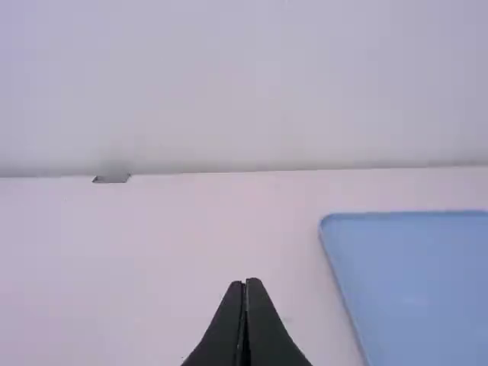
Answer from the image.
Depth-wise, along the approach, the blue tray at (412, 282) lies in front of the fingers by 7.4 inches.
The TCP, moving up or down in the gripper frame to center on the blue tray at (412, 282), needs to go 6.9 inches down.
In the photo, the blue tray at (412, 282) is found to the right of the gripper.
